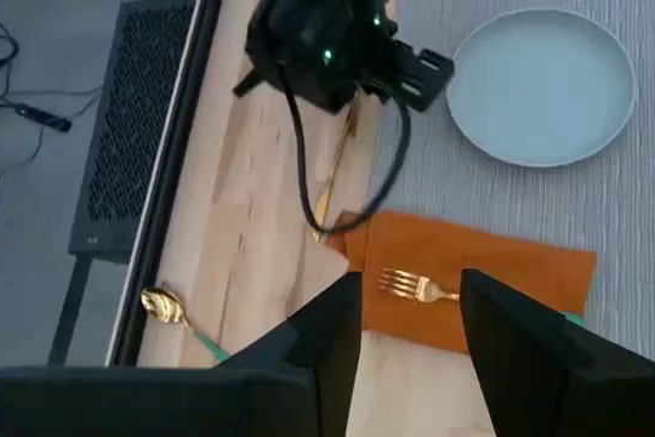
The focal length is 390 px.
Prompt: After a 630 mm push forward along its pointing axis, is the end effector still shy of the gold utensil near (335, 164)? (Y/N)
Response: N

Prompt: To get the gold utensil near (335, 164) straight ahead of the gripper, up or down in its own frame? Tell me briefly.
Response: The gripper should go down.

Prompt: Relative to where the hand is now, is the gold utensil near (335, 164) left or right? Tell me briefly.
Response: It's left for the gold utensil near (335, 164).

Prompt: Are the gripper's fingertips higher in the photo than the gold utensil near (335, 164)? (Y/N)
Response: N.

